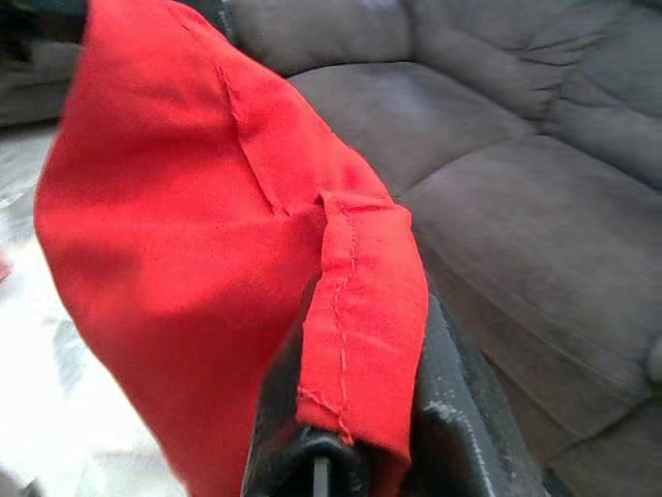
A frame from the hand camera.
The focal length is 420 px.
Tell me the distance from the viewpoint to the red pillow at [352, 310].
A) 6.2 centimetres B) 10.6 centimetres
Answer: A) 6.2 centimetres
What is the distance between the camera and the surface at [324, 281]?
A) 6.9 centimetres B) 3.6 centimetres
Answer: A) 6.9 centimetres
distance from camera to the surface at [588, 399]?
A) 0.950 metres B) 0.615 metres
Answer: B) 0.615 metres
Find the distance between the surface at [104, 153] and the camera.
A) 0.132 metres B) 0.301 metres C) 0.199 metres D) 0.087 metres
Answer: A) 0.132 metres
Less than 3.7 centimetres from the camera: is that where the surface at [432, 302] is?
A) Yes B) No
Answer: B) No
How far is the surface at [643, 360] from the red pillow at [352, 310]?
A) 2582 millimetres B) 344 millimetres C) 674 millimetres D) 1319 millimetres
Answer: C) 674 millimetres
